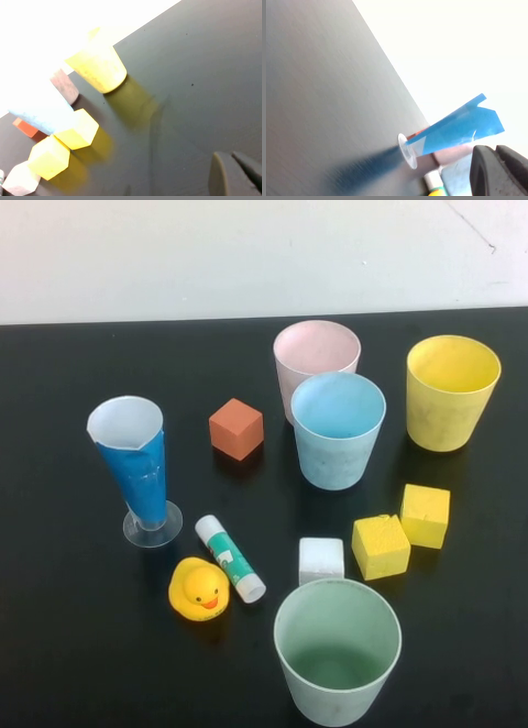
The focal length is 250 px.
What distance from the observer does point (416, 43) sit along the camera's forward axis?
620 mm

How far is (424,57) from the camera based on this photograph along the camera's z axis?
0.63 metres

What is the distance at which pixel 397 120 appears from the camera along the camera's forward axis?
396mm

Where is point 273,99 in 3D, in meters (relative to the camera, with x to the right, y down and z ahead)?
(-0.070, -0.001, 0.142)

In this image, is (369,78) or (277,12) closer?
(277,12)

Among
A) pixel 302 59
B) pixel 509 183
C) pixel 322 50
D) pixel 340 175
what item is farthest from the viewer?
pixel 322 50

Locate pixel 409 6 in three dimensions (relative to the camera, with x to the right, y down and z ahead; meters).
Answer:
(0.028, -0.222, 0.587)

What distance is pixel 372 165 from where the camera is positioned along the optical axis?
0.22m

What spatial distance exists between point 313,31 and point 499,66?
50.2cm

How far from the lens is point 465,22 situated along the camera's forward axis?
0.59m

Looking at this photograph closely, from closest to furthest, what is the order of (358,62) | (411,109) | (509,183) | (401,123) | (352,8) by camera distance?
(509,183) < (358,62) < (401,123) < (352,8) < (411,109)

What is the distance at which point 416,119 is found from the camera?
0.57m

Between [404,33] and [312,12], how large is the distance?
1.177 ft

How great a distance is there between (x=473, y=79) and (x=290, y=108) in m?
0.56

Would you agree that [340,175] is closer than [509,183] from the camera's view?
No

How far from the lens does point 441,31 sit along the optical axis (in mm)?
604

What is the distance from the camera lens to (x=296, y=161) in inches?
5.23

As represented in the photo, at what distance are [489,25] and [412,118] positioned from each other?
28.9 centimetres

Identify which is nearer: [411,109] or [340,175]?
[340,175]

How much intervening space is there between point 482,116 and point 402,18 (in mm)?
382

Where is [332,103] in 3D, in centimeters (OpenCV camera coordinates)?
(-5.4, 0.2, 20.8)

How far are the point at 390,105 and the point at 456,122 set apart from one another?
127 mm

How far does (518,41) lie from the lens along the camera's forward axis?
0.60 meters
